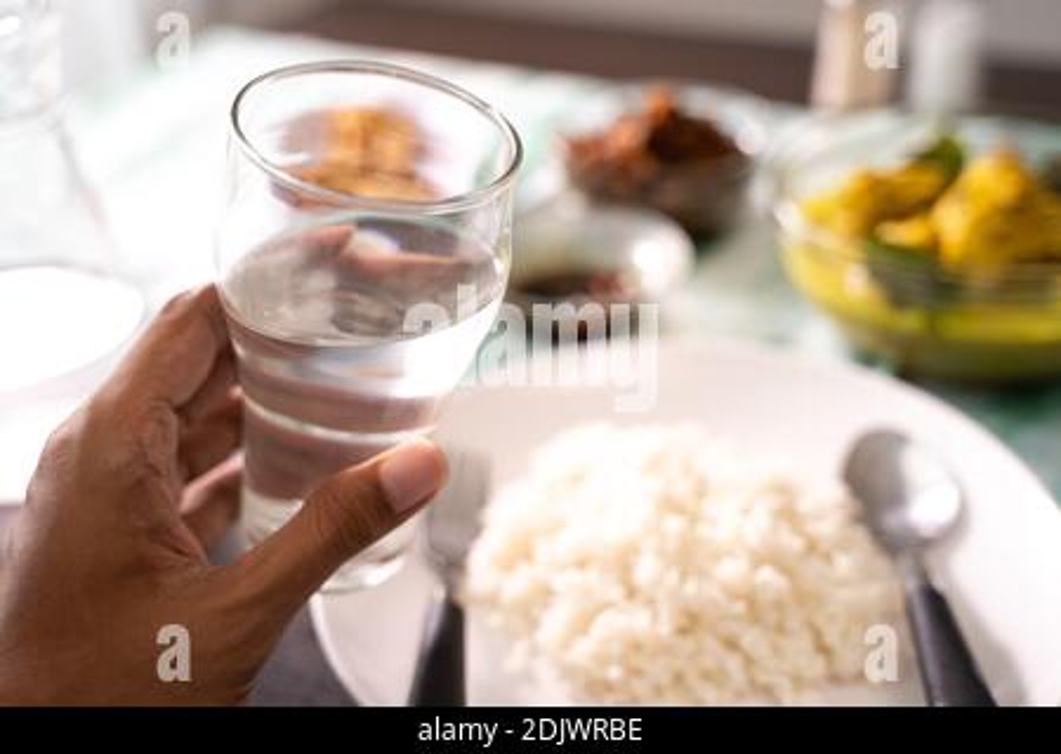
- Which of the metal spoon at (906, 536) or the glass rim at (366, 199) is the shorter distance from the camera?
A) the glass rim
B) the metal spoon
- A
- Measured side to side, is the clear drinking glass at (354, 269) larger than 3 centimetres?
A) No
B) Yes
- B
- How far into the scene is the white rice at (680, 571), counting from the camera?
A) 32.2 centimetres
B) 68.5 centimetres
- B
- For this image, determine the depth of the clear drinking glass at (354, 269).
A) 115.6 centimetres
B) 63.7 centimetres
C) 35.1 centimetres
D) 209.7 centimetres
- B
